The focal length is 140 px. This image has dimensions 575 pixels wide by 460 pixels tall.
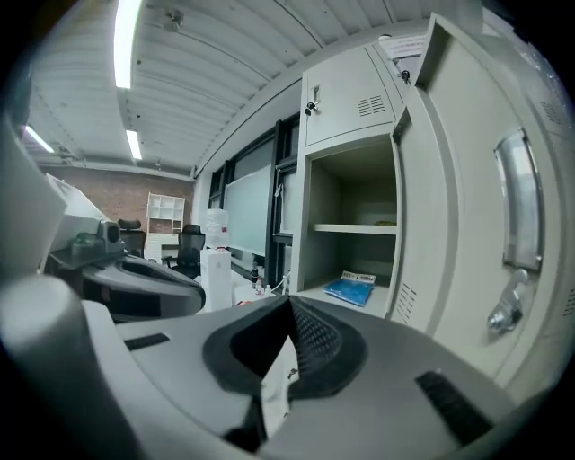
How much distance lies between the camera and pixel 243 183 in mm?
2241

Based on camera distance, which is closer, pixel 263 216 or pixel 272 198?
pixel 272 198

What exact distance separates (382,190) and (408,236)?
485 mm

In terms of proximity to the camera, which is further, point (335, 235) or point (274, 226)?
point (274, 226)

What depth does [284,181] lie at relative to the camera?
61.06 inches

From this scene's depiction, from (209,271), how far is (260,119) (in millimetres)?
2085

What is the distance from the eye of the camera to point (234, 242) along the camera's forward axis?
235.7 cm

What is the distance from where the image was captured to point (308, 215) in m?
0.404

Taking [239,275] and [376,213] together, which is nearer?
[376,213]

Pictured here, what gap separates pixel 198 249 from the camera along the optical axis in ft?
6.908

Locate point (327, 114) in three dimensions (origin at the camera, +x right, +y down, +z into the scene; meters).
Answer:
(0.113, -0.353, 0.336)

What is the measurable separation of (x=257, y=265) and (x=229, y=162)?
2.433m

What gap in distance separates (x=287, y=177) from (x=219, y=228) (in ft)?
3.202

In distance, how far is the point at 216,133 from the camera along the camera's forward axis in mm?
2164

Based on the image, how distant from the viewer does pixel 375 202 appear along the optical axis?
60.3cm

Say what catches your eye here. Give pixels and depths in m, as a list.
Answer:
- packet (353, 287): 0.399 m

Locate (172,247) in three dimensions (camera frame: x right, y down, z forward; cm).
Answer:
(-354.5, 53.9, 329.9)

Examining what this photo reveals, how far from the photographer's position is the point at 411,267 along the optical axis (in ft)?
0.612
